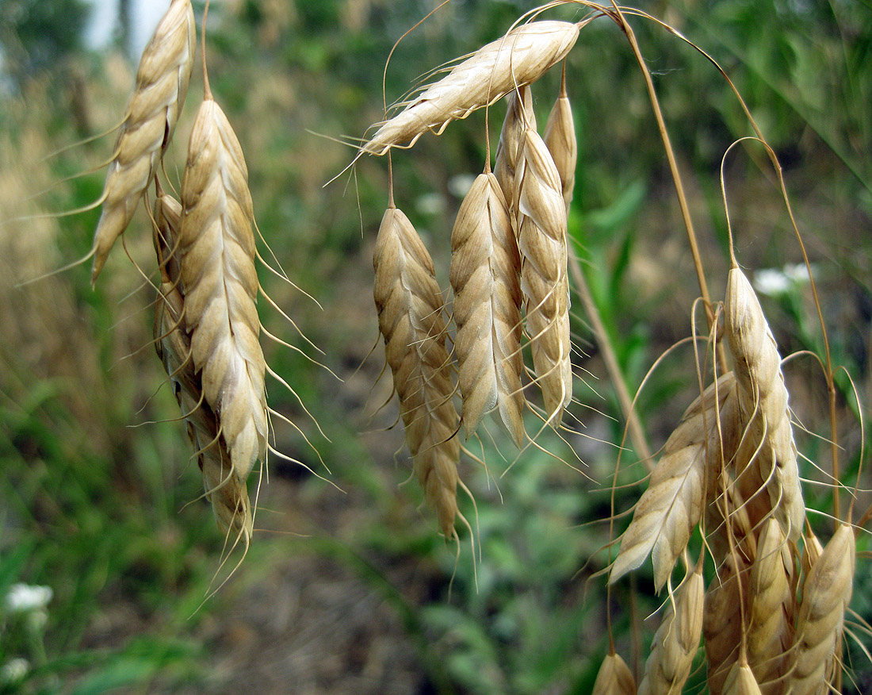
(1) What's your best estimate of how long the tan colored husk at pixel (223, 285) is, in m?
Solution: 0.024 meters
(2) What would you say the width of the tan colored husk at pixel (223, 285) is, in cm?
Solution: 0.5 centimeters
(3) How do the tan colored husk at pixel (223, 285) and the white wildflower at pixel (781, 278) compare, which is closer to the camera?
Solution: the tan colored husk
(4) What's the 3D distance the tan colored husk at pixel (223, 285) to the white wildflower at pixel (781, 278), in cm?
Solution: 8.3 centimeters
